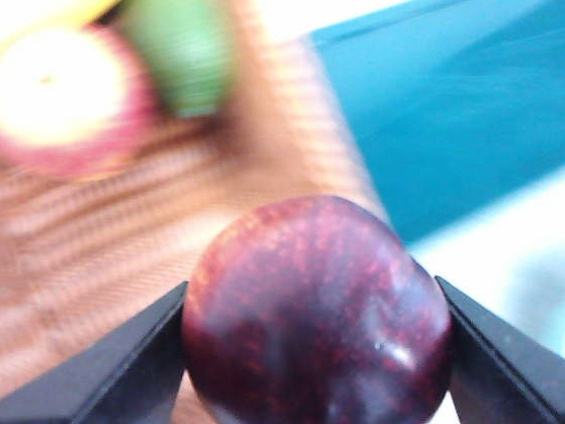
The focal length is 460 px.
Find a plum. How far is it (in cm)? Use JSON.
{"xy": [315, 312], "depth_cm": 8.8}
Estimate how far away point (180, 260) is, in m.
0.262
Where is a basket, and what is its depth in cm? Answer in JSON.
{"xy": [93, 241], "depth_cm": 25.5}
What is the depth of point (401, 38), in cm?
33.1
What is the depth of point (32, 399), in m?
0.072
